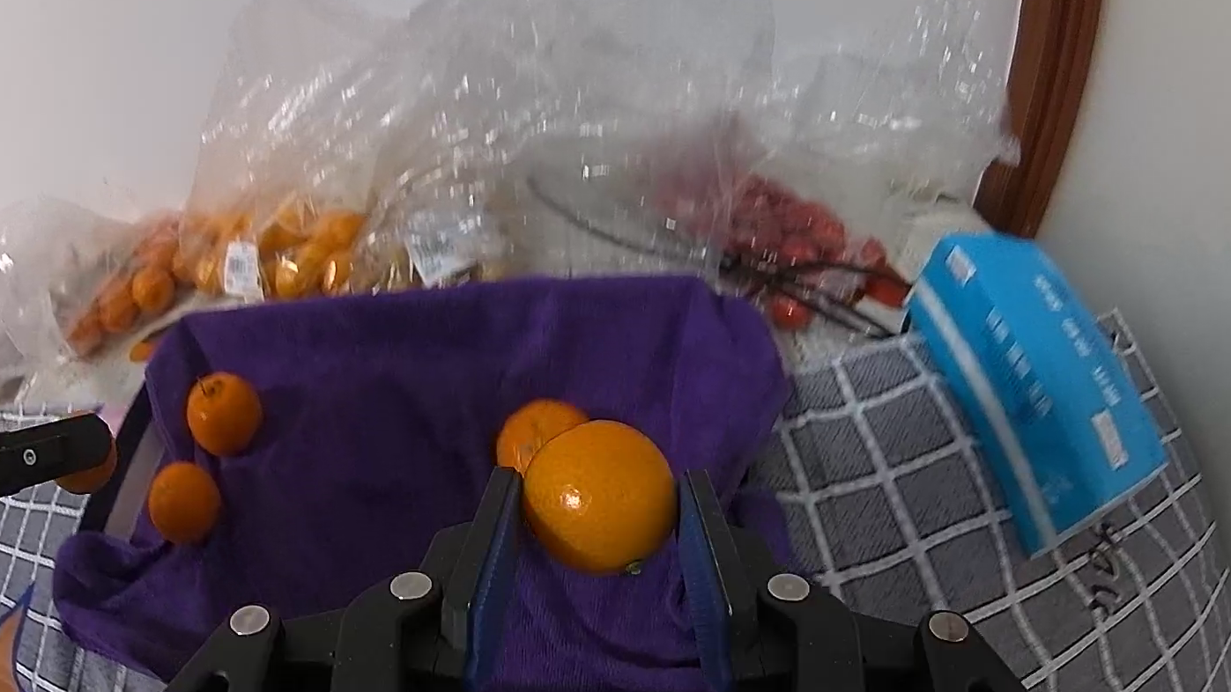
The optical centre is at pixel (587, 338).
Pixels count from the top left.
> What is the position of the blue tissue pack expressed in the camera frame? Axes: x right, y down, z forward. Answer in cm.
(18.8, 1.6, 17.1)
